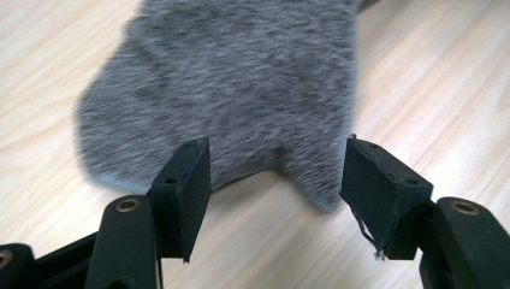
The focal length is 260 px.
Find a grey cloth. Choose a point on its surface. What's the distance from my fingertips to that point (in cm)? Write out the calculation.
Where the fingertips would meet: pixel (277, 162), depth ~ 11.4 cm
Grey cloth: pixel (229, 70), depth ~ 16.3 cm
Forward = object depth - fingertip depth = 16.3 - 11.4 = 4.9 cm
Right of the fingertips ~ -2.6 cm
Down from the fingertips ~ -5.4 cm
Straight-line distance = sqrt(forward**2 + right**2 + down**2) = sqrt(4.9**2 + (-2.6)**2 + (-5.4)**2) = 7.7 cm
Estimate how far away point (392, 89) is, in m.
0.155
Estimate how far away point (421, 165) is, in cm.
13.7
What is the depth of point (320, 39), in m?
0.165
